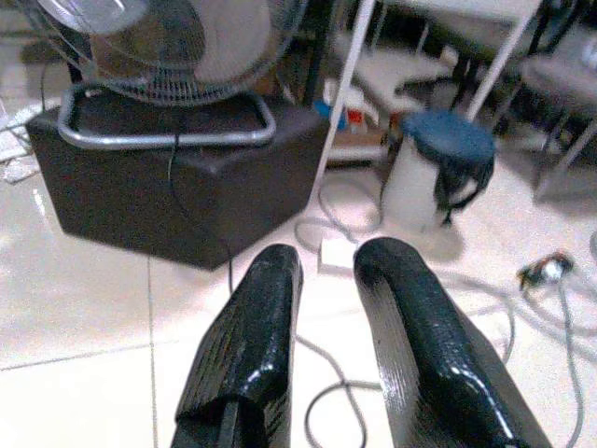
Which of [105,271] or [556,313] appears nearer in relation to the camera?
[105,271]

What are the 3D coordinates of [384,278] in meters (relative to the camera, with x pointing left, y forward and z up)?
(-0.017, 0.078, -0.011)

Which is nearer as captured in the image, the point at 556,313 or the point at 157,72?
the point at 157,72

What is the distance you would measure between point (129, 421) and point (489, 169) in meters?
1.038

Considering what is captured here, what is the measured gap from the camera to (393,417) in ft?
0.243

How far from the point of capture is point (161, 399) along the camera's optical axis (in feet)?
2.384

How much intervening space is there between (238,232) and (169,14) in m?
0.477

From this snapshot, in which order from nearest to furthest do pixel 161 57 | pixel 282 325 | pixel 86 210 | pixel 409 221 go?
1. pixel 282 325
2. pixel 161 57
3. pixel 86 210
4. pixel 409 221

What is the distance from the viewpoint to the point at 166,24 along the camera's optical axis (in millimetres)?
637

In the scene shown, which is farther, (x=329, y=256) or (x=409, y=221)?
(x=409, y=221)

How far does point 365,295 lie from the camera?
87 millimetres

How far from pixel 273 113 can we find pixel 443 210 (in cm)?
56.2

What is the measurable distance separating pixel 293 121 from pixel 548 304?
0.893 m

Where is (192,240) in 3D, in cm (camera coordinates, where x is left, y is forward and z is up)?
(24.4, 86.7, -3.1)

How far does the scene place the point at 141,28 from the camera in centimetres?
63.2

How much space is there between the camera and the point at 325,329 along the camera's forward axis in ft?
2.925

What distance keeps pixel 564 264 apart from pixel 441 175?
540 mm

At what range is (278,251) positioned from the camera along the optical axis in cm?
9.3

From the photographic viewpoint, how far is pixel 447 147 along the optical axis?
3.226ft

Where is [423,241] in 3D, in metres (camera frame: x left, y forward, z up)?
(-0.385, 1.181, -0.045)

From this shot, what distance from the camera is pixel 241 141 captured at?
77.5 centimetres

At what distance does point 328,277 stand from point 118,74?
0.664 m

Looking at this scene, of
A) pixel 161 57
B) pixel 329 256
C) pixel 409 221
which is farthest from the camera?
pixel 409 221
